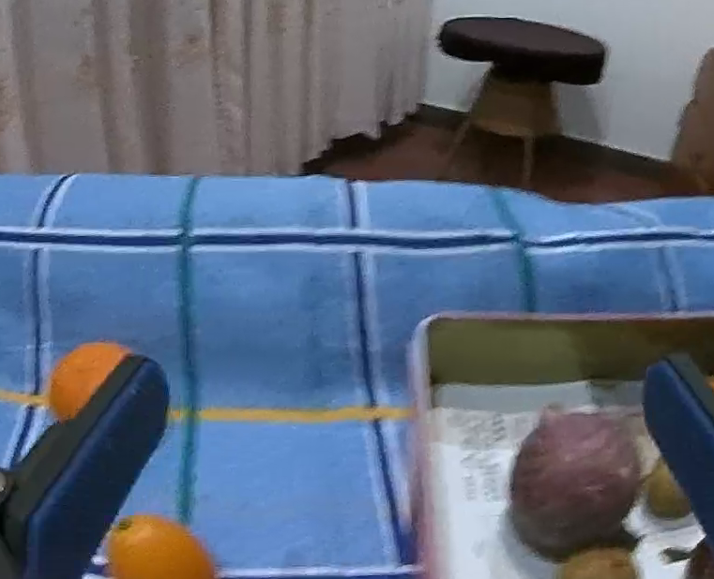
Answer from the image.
> In terms of distance from the camera, does the spot at pixel (417, 237) exceed the spot at pixel (683, 57)? Yes or no?
No
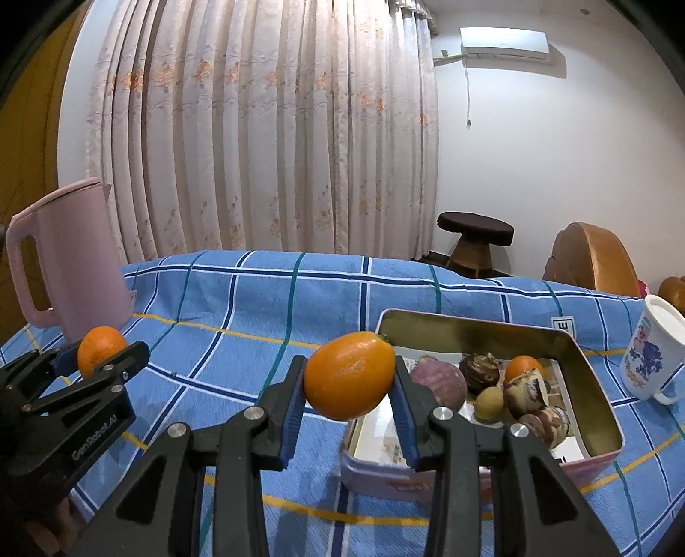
> In terms of distance from the camera, does the spot at pixel (248, 233) exceed the spot at pixel (404, 395)? Yes or no?
Yes
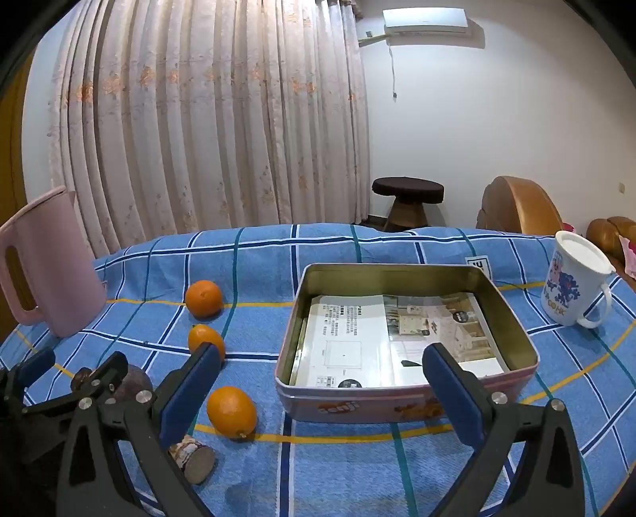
> In terms of distance from the camera, does the spot at pixel (338, 149) exceed the spot at pixel (363, 171)? Yes or no?
No
